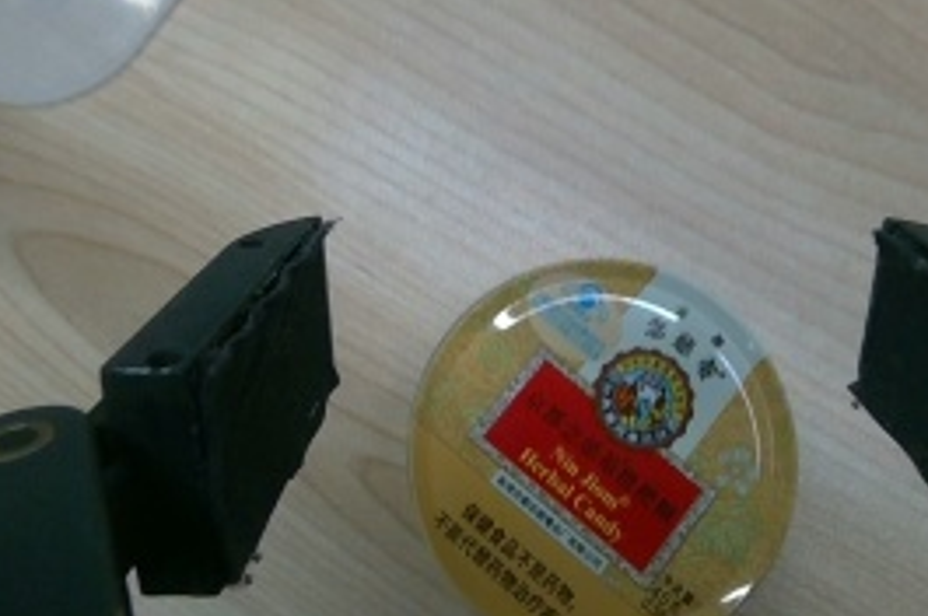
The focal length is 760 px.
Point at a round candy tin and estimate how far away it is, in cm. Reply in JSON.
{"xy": [600, 460], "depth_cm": 12.7}
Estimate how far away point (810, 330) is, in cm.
16.5
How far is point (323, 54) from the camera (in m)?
0.175
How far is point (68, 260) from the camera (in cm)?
16.3
